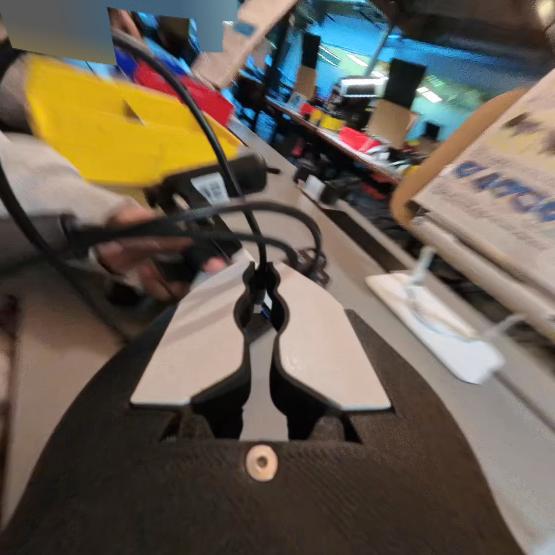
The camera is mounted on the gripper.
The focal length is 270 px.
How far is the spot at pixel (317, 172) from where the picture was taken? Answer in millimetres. approximately 806 millimeters
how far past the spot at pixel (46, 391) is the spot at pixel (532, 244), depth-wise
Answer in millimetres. approximately 159 millimeters
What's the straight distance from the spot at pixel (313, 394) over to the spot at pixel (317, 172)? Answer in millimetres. approximately 821 millimeters
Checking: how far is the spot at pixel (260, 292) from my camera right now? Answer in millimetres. approximately 141 millimeters
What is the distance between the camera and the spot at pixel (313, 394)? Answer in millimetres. approximately 68 millimeters
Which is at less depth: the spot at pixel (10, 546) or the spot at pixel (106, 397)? the spot at pixel (10, 546)
